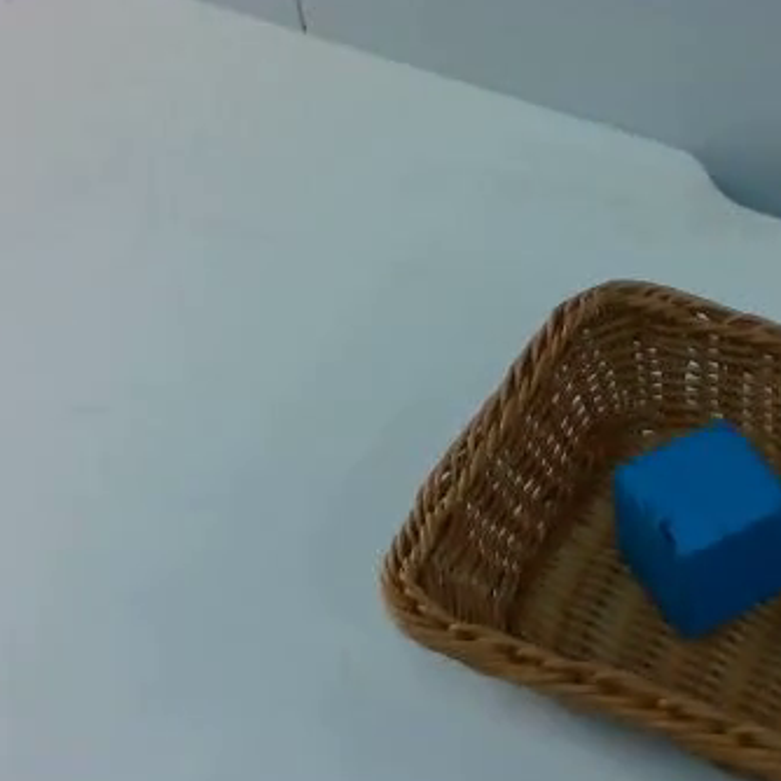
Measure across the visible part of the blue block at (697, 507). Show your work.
Actual size ≈ 7.0 cm
Edges: (663, 445), (752, 606)
Size in pixels = sqrt((752 - 663)^2 + (606 - 445)^2) = 184 px
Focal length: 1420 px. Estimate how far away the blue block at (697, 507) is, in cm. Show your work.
Distance from the camera = focal length * actual size / size in pixels = 1420 * 7.0 / 184 = 54.0 cm
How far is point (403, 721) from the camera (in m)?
0.544
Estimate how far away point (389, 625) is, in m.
0.575
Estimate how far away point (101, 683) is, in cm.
56.8
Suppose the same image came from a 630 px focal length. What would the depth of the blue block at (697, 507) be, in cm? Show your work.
Distance from the camera = focal length * actual size / size in pixels = 630 * 7.0 / 184 = 24.0 cm
